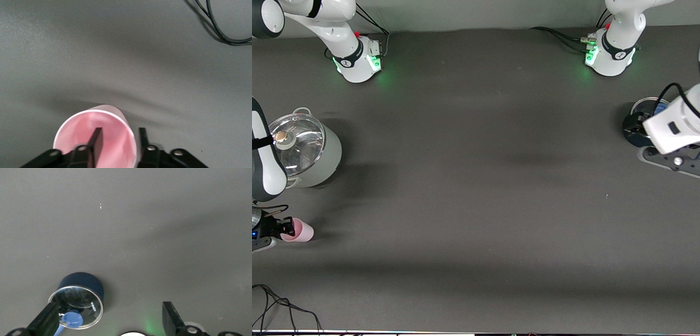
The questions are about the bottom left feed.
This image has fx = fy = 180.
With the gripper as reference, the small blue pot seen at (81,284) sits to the left.
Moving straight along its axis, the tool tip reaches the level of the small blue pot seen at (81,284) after 361 millimeters.
